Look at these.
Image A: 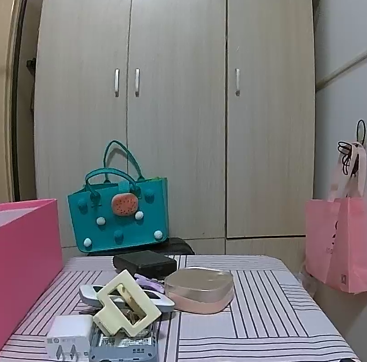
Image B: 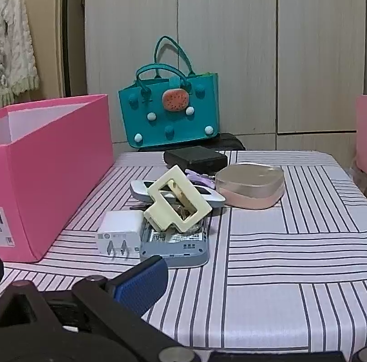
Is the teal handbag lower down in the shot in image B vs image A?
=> No.
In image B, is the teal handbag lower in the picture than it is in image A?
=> No.
